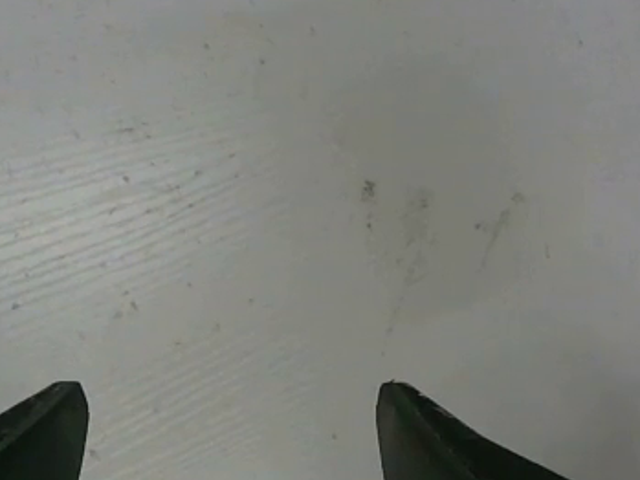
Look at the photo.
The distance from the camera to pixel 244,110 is 319 mm.
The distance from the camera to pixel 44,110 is 270 mm.
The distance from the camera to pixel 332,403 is 306 mm.
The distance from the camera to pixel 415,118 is 373 mm.
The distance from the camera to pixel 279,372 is 296 mm.
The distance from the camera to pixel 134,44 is 298 mm.
